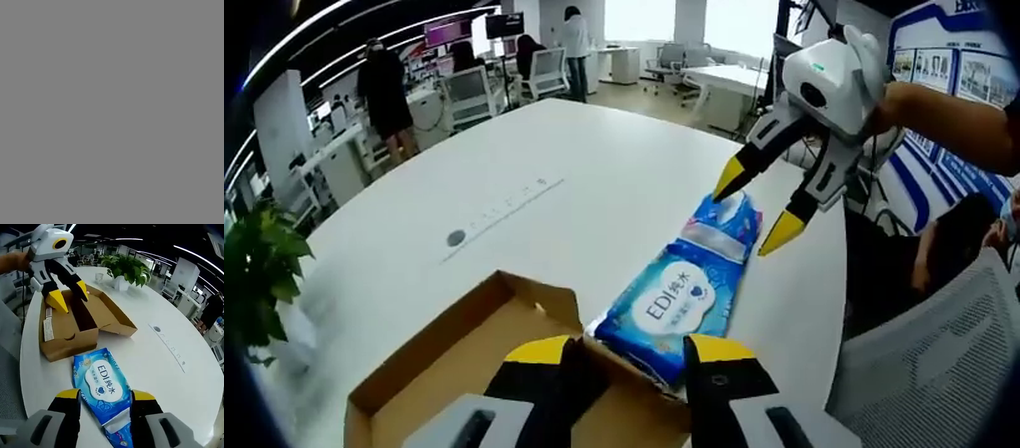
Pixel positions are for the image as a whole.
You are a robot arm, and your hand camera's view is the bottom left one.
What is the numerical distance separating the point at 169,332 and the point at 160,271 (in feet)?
20.124

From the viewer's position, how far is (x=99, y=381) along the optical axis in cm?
21.1

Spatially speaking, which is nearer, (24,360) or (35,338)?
(24,360)

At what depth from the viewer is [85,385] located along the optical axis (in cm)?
20.3

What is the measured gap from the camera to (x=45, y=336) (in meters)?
0.227

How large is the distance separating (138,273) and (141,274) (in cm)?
5.2

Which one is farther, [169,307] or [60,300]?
[169,307]

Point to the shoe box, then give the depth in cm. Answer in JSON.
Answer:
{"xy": [66, 345], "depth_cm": 22.9}

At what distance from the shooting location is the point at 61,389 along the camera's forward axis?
0.664 ft

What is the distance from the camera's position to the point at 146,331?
431mm

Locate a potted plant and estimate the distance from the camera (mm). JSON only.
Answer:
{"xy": [127, 268], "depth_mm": 546}

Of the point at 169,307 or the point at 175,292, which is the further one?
the point at 175,292

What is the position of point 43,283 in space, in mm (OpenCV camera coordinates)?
(-112, -92, 119)

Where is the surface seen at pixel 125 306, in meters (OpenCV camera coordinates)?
(0.077, -0.173, 0.546)

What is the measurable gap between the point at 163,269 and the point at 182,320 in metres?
5.788

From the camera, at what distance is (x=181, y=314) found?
755 mm

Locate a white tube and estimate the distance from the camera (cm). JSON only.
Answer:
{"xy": [49, 327], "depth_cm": 24.9}

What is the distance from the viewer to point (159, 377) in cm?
28.6

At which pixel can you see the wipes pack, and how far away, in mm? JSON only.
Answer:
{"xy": [103, 387], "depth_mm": 203}

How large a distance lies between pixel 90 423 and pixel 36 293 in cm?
81.3

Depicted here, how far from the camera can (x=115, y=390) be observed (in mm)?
204

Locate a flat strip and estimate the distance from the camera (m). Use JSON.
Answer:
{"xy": [169, 346], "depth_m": 0.401}
